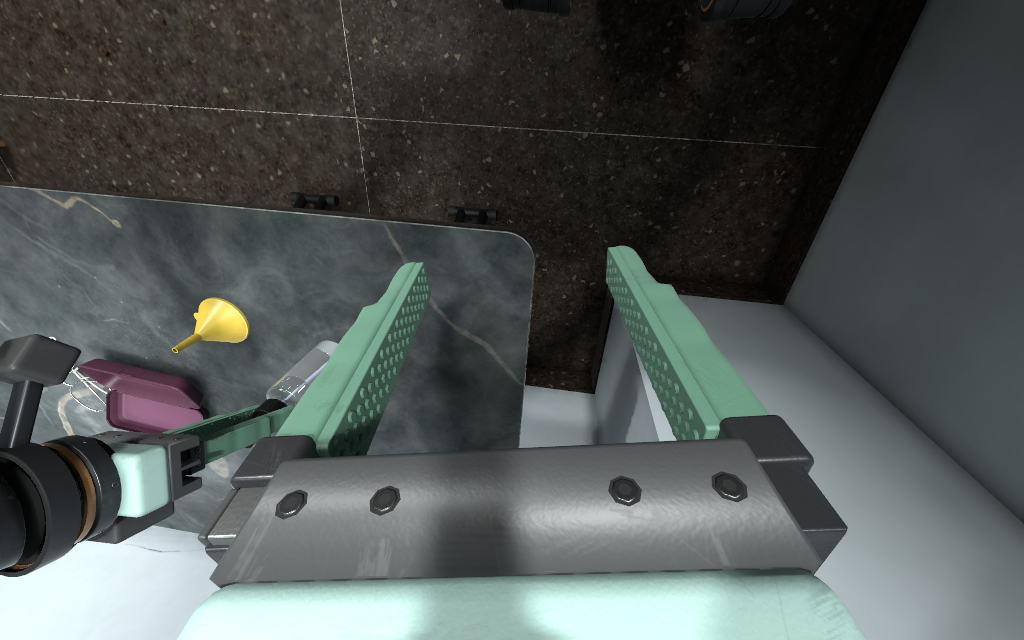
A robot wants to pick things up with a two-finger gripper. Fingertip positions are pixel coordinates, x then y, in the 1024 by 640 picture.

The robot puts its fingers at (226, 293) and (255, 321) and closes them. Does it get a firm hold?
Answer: No

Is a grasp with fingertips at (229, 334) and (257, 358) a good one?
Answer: No

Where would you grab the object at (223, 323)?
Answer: [[185, 319], [215, 347]]

